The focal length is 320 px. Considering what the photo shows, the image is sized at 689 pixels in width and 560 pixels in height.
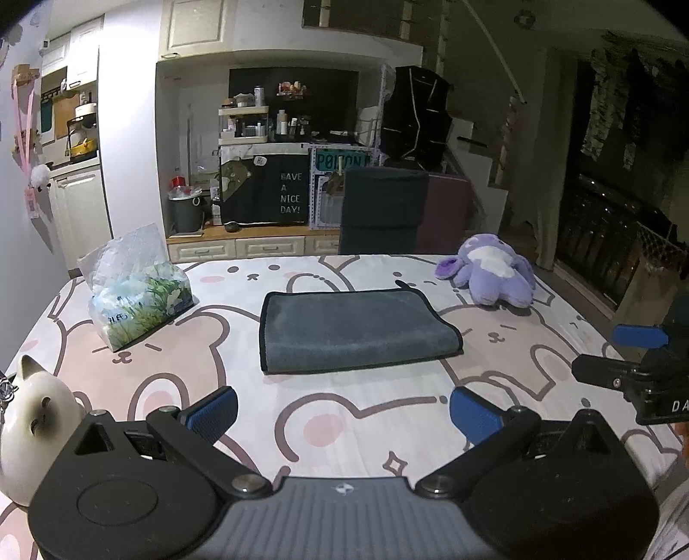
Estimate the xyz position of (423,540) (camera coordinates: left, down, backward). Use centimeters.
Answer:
(-1.4, 3.9, -4.4)

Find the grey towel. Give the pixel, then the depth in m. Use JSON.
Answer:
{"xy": [353, 329], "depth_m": 0.499}

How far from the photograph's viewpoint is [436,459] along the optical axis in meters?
0.33

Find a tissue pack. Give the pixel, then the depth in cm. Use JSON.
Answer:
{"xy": [138, 297], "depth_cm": 42.5}

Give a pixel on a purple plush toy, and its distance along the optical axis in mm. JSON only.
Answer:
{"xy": [491, 271], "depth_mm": 603}

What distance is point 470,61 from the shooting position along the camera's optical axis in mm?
1637

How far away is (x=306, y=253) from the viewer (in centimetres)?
228.6

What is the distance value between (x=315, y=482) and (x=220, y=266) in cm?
66.7

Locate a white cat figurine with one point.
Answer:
(38, 426)

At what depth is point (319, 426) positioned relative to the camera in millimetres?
363

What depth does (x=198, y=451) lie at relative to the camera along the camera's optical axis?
0.07m

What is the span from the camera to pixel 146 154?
1.59 m

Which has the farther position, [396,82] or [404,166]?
[404,166]

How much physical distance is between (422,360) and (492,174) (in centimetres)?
233.9

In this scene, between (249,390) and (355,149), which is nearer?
(249,390)

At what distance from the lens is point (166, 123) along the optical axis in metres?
1.67

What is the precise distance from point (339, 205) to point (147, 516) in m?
2.24

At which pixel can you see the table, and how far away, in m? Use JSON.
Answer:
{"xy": [344, 413], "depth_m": 0.381}

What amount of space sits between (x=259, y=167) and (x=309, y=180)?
0.35 meters

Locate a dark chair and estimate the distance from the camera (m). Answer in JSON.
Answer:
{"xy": [381, 206], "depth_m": 1.300}

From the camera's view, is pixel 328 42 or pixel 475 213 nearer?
pixel 328 42

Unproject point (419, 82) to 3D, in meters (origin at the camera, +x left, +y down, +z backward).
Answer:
(-0.491, -1.496, -1.639)

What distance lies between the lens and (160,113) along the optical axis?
1.54 meters
